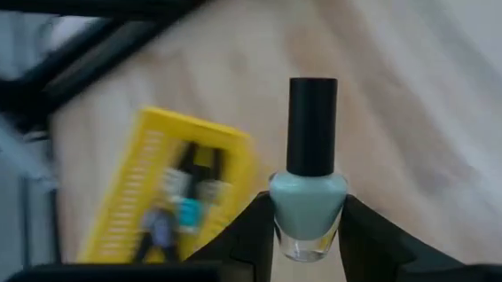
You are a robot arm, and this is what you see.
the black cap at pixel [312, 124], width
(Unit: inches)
0.6

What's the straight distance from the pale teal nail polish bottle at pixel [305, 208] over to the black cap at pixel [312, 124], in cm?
2.7

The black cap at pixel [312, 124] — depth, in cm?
8.9

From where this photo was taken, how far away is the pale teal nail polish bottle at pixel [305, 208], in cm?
9.3

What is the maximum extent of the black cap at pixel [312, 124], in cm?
3.0

